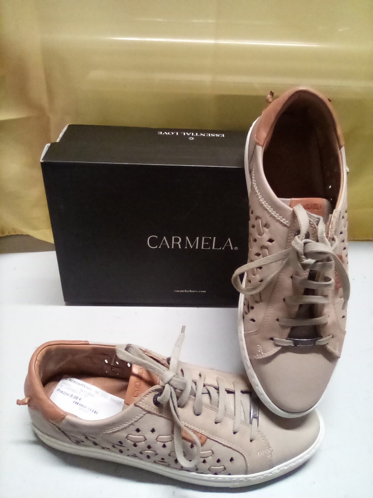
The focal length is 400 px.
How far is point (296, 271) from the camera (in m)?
0.296
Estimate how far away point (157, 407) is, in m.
0.312
